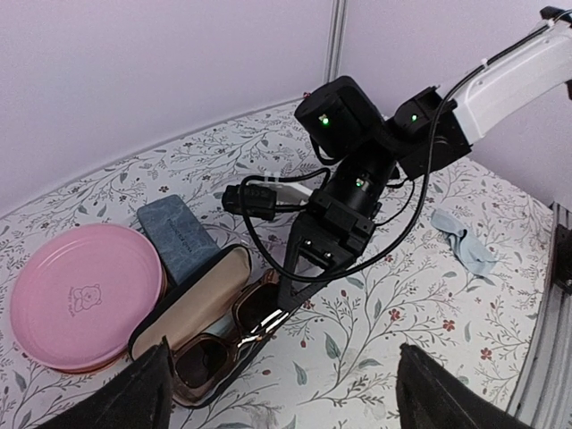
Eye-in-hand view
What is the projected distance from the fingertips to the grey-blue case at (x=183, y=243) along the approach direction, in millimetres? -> 231 mm
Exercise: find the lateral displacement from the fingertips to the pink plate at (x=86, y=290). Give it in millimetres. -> 230 mm to the left
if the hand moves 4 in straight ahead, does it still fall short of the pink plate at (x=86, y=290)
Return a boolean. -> True
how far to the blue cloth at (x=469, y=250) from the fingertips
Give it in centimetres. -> 42.3 cm
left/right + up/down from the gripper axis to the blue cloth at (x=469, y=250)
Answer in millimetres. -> 284 mm to the right / 143 mm down
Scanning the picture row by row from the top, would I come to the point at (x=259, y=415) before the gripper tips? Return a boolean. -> False
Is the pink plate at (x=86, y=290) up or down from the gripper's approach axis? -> Down
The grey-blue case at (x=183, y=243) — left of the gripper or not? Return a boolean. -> True
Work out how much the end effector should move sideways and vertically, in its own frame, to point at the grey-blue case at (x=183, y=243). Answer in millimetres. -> 118 mm to the left / 96 mm down
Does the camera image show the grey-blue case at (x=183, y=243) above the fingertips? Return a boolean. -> True
